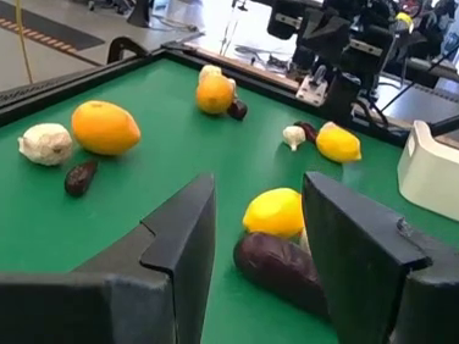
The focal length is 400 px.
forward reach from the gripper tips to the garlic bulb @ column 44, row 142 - 0.262 meters
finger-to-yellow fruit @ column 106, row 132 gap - 0.341 meters
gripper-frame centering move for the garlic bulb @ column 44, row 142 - left by 0.186 meters, down by 0.089 meters
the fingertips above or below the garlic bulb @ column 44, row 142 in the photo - below
